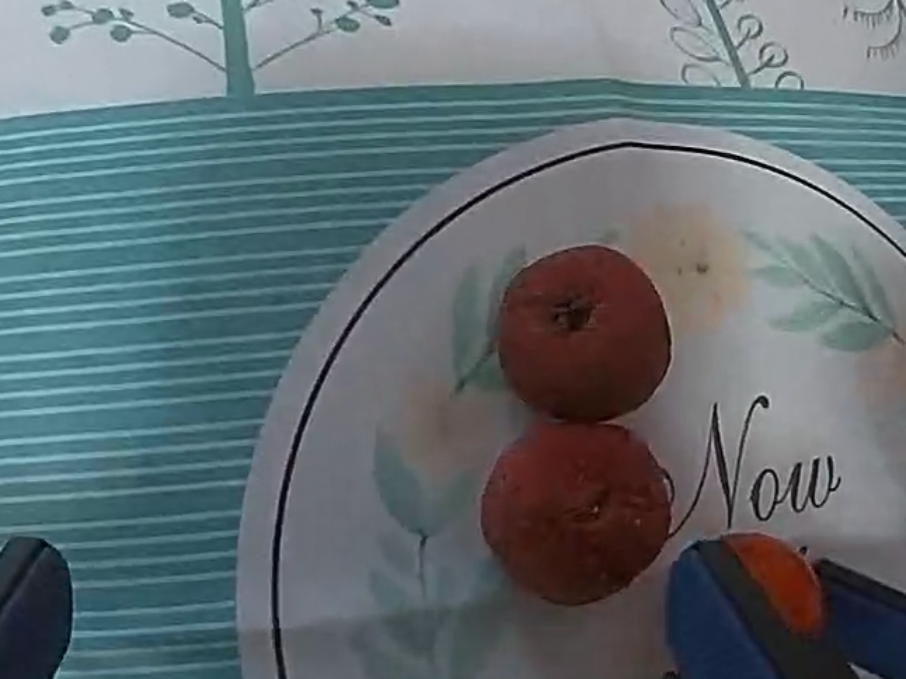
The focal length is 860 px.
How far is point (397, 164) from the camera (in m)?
0.181
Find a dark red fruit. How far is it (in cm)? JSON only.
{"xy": [577, 317], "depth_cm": 14.6}
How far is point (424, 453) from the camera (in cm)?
16.2
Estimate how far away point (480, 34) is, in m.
0.195
